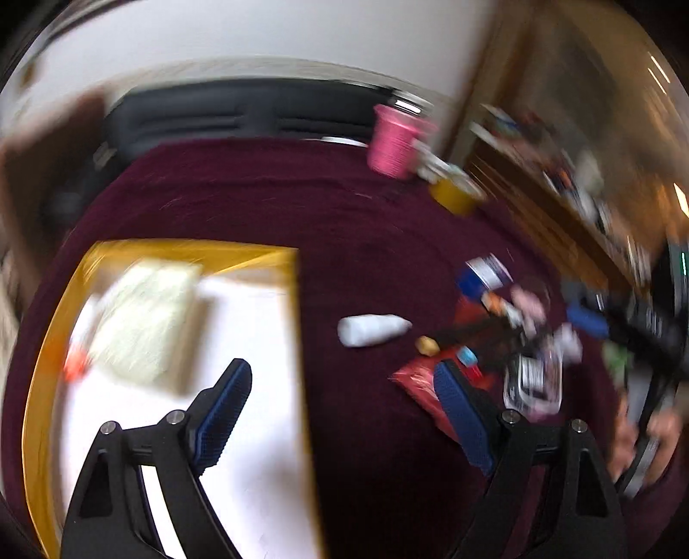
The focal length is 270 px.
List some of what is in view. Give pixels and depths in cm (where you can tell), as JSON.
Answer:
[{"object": "gold box", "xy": [297, 301]}, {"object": "maroon cloth", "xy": [259, 201], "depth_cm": 35.5}, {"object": "small white bottle", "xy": [370, 329], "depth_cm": 22.8}, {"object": "pale packet", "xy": [146, 318], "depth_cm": 15.3}]

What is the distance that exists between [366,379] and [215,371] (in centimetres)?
12.4

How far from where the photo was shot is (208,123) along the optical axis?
1017 millimetres

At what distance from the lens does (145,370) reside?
129 millimetres

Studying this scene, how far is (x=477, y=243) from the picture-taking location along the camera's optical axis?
0.42 metres

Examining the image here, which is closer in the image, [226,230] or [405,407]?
[405,407]

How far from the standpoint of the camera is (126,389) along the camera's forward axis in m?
0.15

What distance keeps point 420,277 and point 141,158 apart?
60.2 centimetres

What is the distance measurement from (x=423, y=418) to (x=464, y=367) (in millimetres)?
55

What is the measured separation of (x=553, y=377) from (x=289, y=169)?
51.4 centimetres

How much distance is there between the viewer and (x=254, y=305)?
0.767 ft

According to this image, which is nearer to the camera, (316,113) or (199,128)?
(199,128)

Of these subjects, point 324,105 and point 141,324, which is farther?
point 324,105

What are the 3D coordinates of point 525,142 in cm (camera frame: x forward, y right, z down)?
(99.2, 96.2, -78.1)

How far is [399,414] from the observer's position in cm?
19.7

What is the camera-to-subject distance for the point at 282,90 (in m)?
1.06

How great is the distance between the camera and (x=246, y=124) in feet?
3.59

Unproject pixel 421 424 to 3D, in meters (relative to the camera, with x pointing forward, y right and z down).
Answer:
(0.194, 0.065, 0.113)
